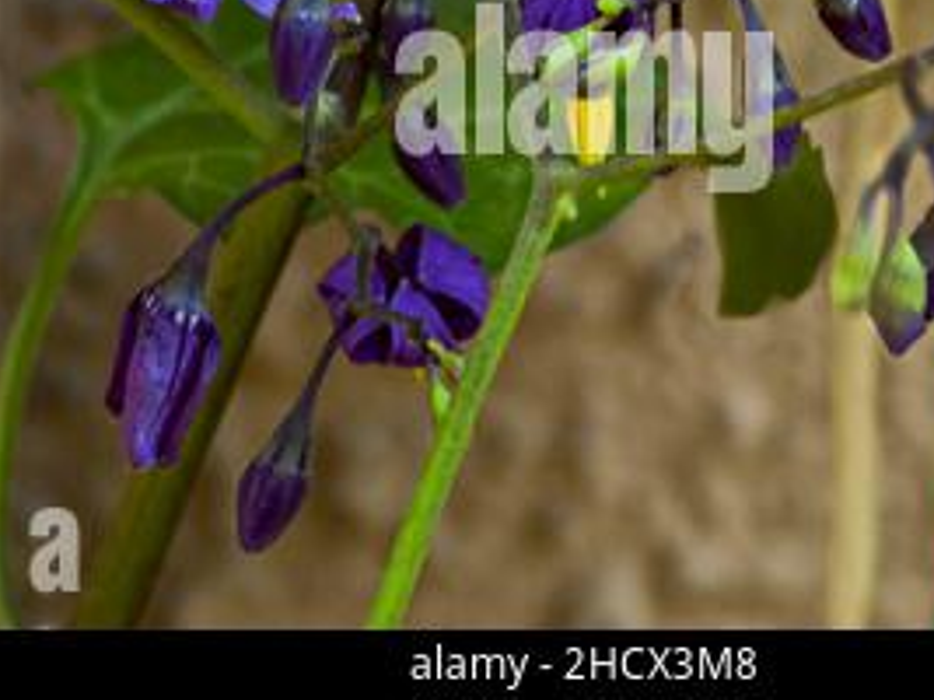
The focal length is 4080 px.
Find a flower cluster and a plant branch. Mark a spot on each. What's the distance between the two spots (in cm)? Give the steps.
Flower cluster: at (564, 1), depth ~ 25.6 cm
Plant branch: at (467, 404), depth ~ 23.6 cm
Gap in the image plane ~ 2.5 cm
Depth gap = 25.6 - 23.6 = 2.0 cm
Total distance = sqrt(gap in the image plane**2 + depth gap**2) = sqrt(2.5**2 + 2.0**2) = 3.2 cm
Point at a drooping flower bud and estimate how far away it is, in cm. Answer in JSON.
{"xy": [309, 1], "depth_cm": 24.8}
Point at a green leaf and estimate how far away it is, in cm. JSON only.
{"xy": [222, 152], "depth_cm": 32.6}
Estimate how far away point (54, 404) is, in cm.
38.7
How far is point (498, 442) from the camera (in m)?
0.386
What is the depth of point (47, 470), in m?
0.384
